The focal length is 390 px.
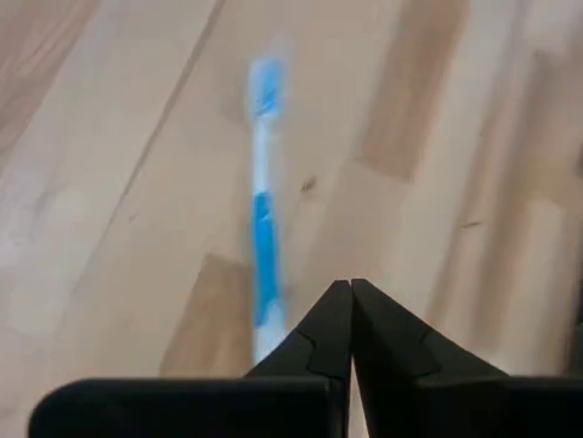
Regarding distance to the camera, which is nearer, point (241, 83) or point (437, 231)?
point (241, 83)

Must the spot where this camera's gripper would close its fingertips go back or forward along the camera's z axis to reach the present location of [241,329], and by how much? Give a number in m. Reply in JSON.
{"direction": "forward", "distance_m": 0.075}

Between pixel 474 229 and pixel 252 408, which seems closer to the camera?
pixel 252 408

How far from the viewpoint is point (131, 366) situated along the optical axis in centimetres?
16.9

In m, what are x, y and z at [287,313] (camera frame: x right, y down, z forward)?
(-0.002, 0.046, 0.191)

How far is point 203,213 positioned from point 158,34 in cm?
8.6

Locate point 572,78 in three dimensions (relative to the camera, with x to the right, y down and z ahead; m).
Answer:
(0.203, -0.101, 0.269)

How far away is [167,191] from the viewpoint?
0.181m

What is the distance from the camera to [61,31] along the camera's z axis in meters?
0.175

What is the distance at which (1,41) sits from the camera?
169 millimetres

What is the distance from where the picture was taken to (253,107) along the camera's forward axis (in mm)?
197

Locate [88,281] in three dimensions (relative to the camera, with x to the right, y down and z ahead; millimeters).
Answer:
(-84, 26, 168)

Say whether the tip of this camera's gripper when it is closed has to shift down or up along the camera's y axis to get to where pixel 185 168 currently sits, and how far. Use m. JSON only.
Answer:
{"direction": "up", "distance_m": 0.043}

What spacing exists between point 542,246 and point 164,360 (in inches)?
9.17

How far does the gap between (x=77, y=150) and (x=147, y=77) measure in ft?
0.148

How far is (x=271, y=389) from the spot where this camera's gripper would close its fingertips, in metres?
0.076

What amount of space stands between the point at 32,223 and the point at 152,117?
2.59 inches

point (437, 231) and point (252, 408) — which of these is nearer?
point (252, 408)

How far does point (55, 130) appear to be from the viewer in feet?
0.560

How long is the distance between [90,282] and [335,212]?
116 mm

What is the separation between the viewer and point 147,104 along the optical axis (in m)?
0.183

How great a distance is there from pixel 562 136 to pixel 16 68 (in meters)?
0.315

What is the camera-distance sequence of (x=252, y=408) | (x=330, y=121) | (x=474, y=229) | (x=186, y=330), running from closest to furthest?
(x=252, y=408), (x=186, y=330), (x=330, y=121), (x=474, y=229)

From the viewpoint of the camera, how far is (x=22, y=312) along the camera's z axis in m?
0.160

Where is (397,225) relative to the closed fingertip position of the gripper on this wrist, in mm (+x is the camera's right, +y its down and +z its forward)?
(41, -16, 105)

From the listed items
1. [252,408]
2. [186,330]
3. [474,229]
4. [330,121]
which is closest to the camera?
[252,408]

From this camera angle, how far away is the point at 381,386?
72 mm
